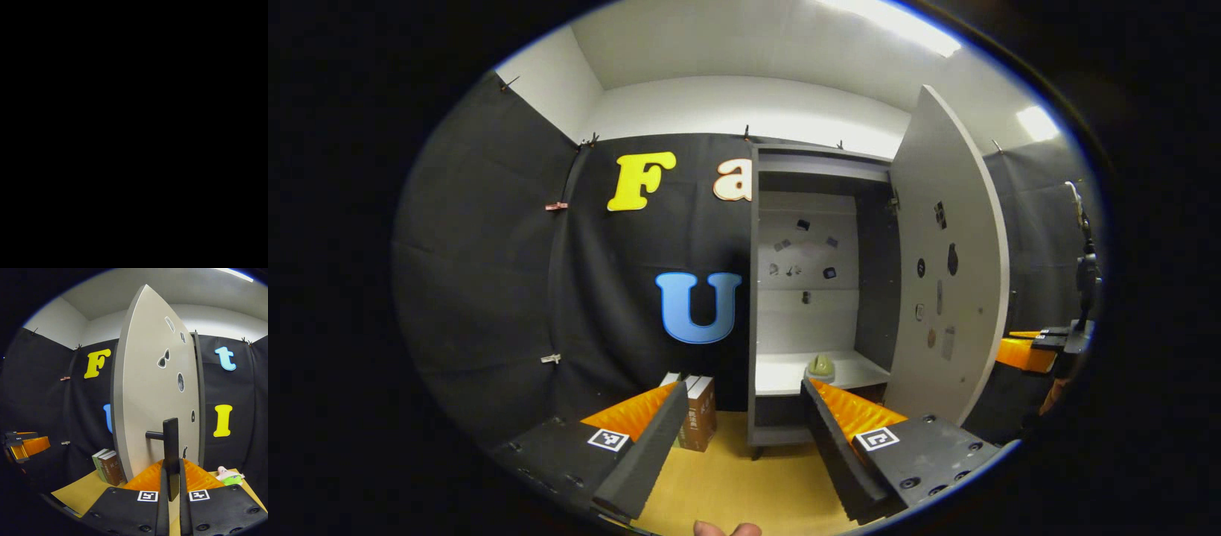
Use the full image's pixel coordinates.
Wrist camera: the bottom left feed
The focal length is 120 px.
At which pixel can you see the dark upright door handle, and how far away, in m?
(170, 439), 0.118 m

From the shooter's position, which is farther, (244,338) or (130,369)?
(244,338)

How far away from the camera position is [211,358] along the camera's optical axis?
782 millimetres

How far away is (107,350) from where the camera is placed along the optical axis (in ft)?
3.13

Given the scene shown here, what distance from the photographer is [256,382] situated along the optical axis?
633 mm

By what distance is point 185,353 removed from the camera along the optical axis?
0.29 metres

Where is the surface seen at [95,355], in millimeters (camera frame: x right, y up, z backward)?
(-382, 459, -984)

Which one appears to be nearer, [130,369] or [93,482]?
[130,369]

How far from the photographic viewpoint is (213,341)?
79.1 centimetres

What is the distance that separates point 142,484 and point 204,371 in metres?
0.97

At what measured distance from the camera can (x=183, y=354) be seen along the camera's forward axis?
0.921 ft

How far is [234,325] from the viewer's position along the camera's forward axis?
2.354 feet

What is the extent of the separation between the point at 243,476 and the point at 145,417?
0.85m

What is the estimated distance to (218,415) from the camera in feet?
2.54

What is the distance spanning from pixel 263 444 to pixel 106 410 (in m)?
1.36

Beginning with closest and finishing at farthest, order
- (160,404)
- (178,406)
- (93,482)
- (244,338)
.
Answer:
(160,404)
(178,406)
(93,482)
(244,338)

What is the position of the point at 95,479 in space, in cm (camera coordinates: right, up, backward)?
(-30.3, -54.1, -59.8)

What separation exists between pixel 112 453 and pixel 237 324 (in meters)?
1.86
